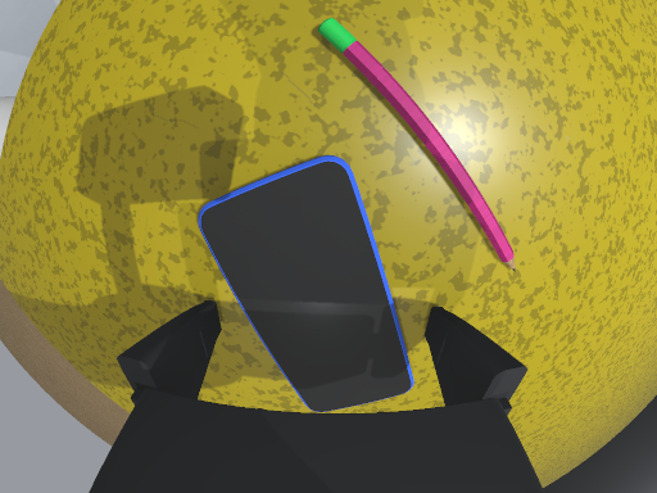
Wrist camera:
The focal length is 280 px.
| camera depth of the surface at (539, 113) | 10 cm. |
| distance between the pencil at (421, 130) and the surface at (318, 131) | 4 cm. |
| camera-to-phone at (312, 283) distance | 12 cm. |
| the surface at (562, 189) camera distance | 11 cm. |
| est. distance the surface at (285, 390) to the phone at (312, 283) | 9 cm. |
| sensor-to-pencil at (421, 130) distance | 10 cm. |
| camera depth of the surface at (465, 420) | 6 cm. |
| distance from the surface at (539, 113) to the surface at (465, 420) | 13 cm. |
